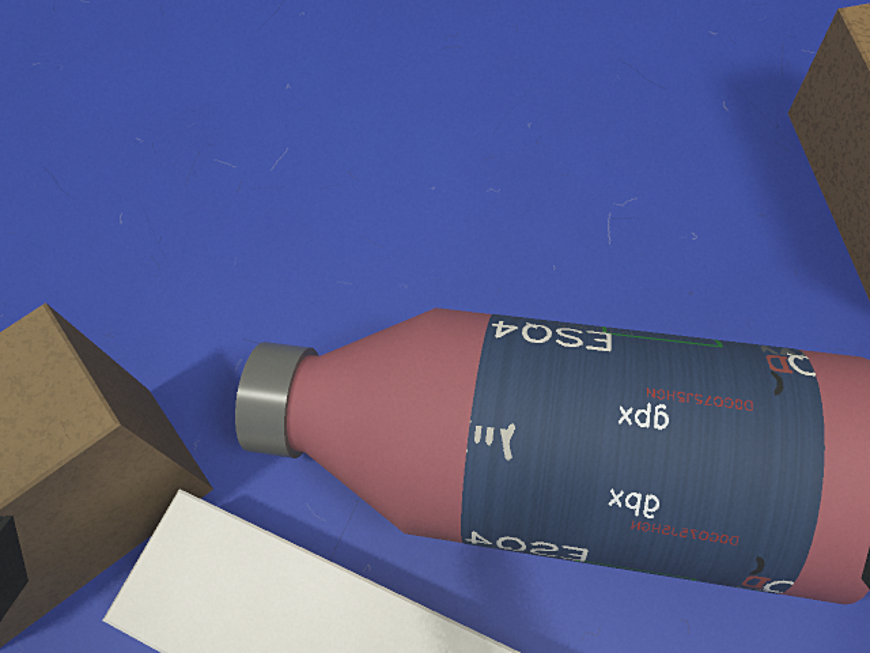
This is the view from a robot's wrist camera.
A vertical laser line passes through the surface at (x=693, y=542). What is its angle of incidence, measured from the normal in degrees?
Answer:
56°
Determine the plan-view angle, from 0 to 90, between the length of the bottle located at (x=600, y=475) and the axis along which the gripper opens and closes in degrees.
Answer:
10°
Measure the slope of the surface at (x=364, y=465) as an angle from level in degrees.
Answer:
55°
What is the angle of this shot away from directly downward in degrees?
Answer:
26°
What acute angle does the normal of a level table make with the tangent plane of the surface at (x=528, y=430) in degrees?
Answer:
75°
